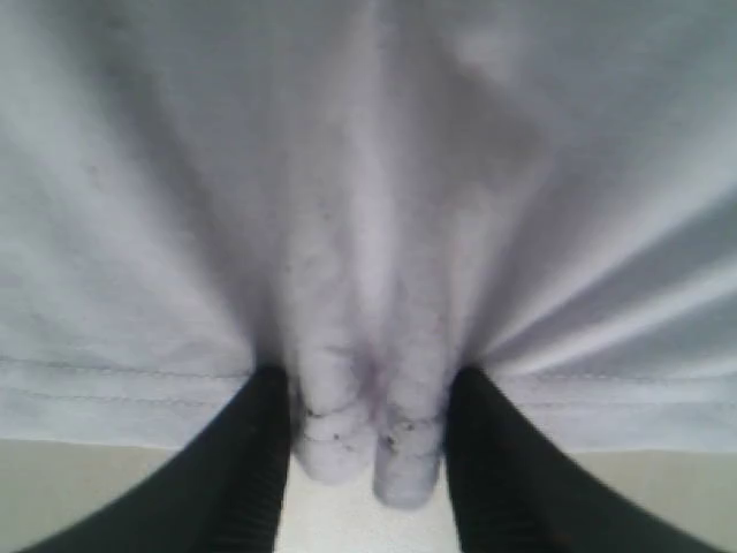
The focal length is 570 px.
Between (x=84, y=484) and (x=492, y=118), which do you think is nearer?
(x=492, y=118)

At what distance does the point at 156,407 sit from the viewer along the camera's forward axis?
11.7cm

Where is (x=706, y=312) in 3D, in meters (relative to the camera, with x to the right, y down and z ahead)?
(0.065, 0.011, 0.110)

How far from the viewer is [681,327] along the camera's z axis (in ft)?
0.368

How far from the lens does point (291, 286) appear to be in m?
0.104

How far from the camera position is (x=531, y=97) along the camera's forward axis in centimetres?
9.4

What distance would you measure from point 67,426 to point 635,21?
0.427ft

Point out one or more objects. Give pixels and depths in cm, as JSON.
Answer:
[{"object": "hem", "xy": [410, 459], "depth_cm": 11.6}]

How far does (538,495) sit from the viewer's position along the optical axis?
7.3cm

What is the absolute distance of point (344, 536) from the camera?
133 millimetres

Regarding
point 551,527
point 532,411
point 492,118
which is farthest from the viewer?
point 532,411

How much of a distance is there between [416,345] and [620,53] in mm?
61

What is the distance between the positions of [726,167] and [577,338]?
0.040m

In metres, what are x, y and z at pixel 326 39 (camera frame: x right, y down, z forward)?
(-0.006, -0.033, 0.087)

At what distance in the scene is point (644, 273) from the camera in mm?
107

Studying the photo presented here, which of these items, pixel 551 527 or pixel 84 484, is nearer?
pixel 551 527

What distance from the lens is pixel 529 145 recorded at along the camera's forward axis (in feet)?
0.320

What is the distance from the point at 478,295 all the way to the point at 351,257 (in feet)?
0.082
